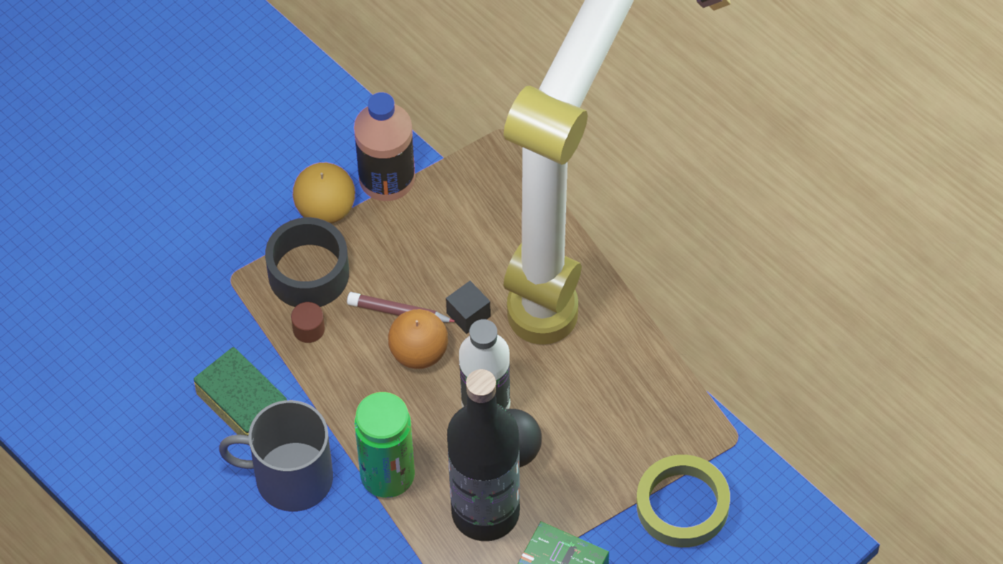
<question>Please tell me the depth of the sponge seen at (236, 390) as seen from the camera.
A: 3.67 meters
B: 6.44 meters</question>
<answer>A</answer>
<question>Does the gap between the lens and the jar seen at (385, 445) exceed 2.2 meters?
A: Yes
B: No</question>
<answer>A</answer>
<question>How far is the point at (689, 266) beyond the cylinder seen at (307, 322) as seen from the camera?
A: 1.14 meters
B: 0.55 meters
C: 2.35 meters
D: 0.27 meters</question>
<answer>A</answer>
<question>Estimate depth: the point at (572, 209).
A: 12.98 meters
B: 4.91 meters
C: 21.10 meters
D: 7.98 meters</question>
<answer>B</answer>
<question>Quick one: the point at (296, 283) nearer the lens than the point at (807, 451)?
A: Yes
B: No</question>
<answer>A</answer>
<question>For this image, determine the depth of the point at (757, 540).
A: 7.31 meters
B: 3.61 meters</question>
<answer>B</answer>
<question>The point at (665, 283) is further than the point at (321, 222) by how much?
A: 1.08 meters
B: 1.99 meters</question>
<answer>A</answer>
